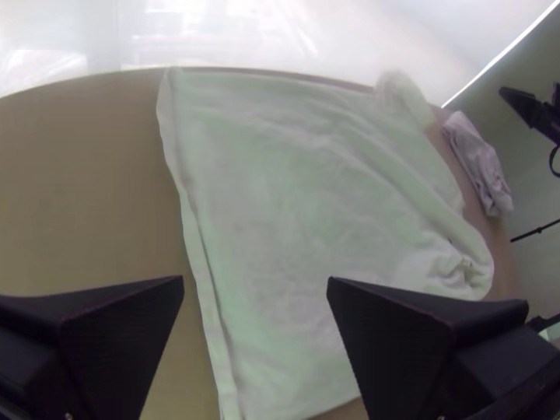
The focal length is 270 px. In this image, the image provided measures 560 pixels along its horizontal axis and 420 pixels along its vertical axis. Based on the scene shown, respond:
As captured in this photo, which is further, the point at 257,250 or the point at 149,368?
the point at 257,250

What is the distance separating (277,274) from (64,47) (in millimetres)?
631

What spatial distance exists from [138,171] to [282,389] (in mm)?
290

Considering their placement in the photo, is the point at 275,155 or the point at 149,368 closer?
the point at 149,368

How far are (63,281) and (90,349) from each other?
23.8 cm

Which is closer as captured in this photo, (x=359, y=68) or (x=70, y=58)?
(x=70, y=58)

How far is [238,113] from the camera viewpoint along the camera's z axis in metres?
0.36

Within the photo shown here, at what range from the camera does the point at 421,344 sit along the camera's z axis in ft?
0.17

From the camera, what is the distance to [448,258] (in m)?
0.39

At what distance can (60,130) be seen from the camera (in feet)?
0.82

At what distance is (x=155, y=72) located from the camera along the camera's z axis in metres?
0.33

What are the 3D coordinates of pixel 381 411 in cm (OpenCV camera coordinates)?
(3.4, 6.3, 6.3)

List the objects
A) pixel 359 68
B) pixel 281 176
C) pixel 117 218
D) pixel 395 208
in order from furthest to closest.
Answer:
pixel 359 68 > pixel 395 208 > pixel 281 176 > pixel 117 218

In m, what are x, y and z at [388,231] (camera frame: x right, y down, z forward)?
(0.167, 0.032, 0.387)

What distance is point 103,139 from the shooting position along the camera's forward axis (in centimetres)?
27.0

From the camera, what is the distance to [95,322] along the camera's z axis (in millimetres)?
49

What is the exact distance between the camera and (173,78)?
0.34 meters

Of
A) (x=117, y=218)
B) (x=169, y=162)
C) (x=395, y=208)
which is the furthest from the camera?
(x=395, y=208)

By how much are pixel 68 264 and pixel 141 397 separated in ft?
0.74

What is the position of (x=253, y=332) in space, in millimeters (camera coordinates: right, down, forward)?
(-25, 128, 258)

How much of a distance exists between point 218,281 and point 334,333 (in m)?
0.15

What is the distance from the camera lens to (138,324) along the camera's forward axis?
0.227 feet

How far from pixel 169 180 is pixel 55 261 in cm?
16.1
